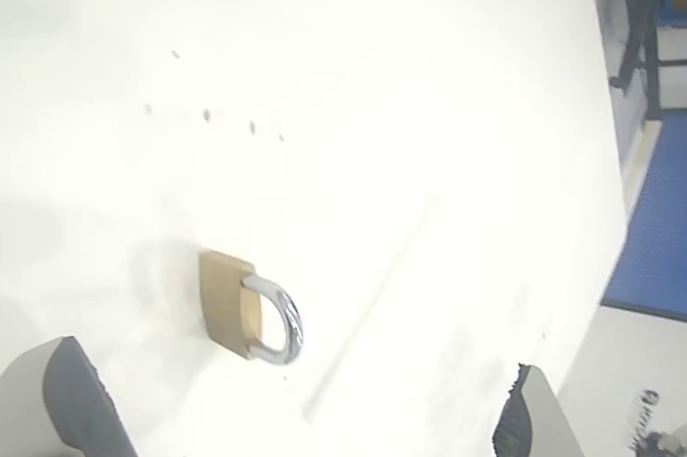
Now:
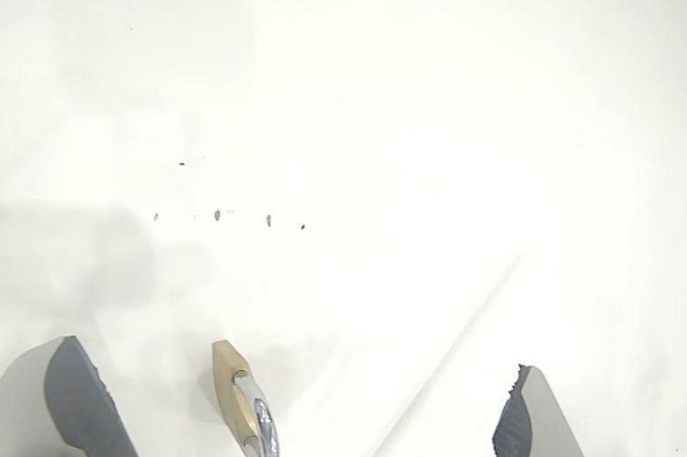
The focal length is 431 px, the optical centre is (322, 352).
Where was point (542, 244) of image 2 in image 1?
[455, 177]
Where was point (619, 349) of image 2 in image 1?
[501, 274]
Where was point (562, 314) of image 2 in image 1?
[466, 242]
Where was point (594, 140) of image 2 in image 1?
[493, 88]
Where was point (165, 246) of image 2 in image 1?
[155, 142]
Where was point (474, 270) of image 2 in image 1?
[409, 195]
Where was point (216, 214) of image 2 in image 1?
[205, 114]
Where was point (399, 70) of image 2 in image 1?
out of view
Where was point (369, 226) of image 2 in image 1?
[333, 143]
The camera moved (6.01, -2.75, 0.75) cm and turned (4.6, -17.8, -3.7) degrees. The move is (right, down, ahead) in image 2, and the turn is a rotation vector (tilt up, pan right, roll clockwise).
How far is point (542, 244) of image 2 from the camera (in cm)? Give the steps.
Match in image 1: (455, 177)
Lens distortion: small
With the camera's turn undone = (455, 177) rotated by (-4.6, 17.8, 3.7) degrees = (628, 206)
Disparity in x = 628 − 542 = 86 px
Pixels from centre = 628 − 322 = 306 px
Depth = (focal length × move right − pixels from centre × move ahead) ÷ disparity = (431 × 6.01 − 306 × 0.75) ÷ 86 = (2590.31 − 229.5) ÷ 86 = 2360.81 ÷ 86 = 27.5 cm
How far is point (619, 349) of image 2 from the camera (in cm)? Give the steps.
Match in image 1: (501, 274)
Lens distortion: too large to triangulate
Depth by eye ≈ 35.5 cm
